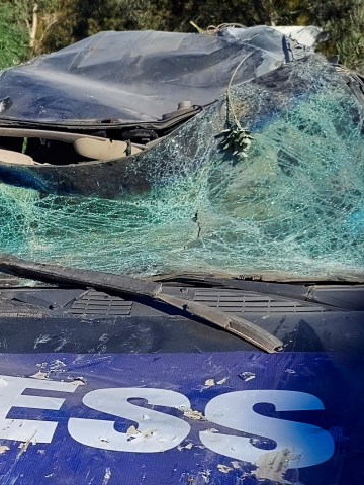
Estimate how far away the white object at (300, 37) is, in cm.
500.8
